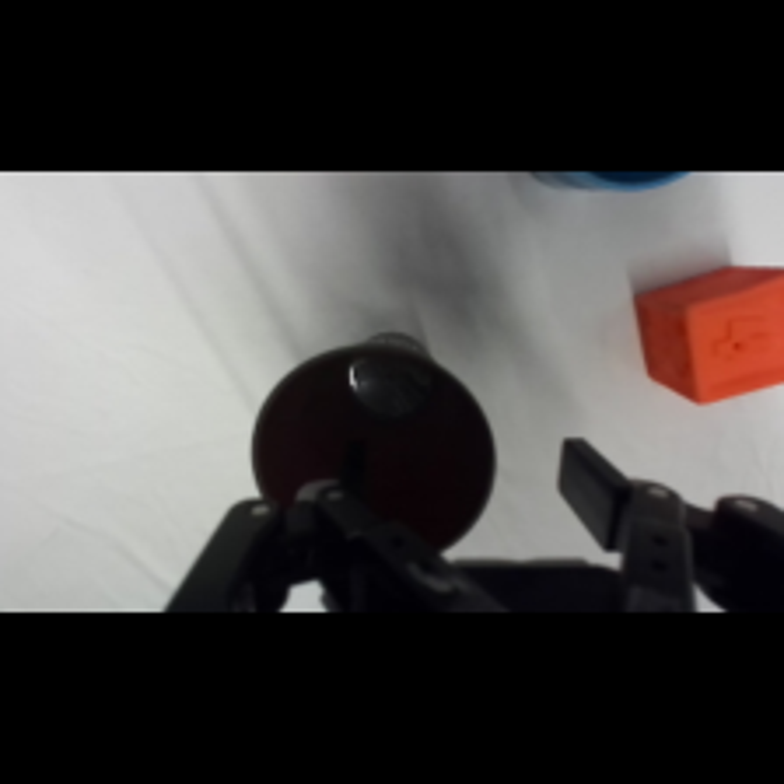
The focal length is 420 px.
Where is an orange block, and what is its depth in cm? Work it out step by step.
Location: (715, 337)
Edge pixels: (710, 274), (710, 400)
Apparent span = 400 - 274 = 126 px
Real span ≈ 6.8 cm
Depth = focal length × real span / apparent span = 420 × 6.8 / 126 = 22.7 cm
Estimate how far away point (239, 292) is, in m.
0.266
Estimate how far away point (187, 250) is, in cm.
26.1
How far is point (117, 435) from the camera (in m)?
0.305
